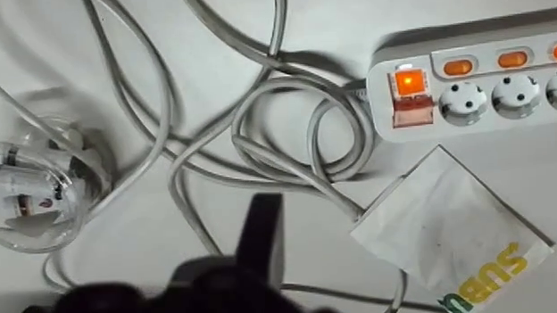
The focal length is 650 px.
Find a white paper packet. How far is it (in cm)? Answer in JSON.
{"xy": [447, 225], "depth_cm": 62.7}
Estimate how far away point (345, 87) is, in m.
0.579
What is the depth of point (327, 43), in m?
0.564
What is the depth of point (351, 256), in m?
0.666
